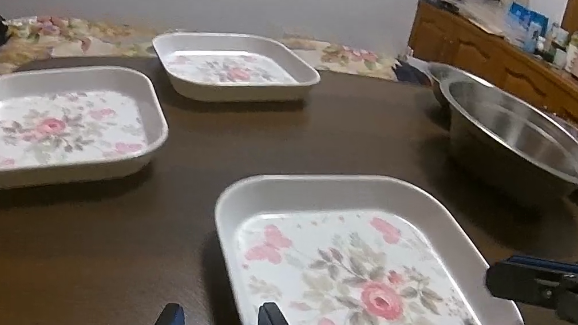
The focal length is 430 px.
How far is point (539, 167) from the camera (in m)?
0.248
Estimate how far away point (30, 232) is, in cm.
21.6
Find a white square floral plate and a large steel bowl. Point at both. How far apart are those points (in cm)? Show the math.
White square floral plate: pixel (212, 67), depth: about 42.2 cm
Large steel bowl: pixel (521, 166), depth: about 25.9 cm
Difference in the image plane: about 25.9 cm
Depth difference = 42.2 - 25.9 = 16.3 cm
Total distance = sqrt(difference in the image plane^2 + depth difference^2) = sqrt(25.9^2 + 16.3^2) = 30.6 cm
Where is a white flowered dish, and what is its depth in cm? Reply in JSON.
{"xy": [43, 127], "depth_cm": 29.5}
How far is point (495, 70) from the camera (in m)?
1.533
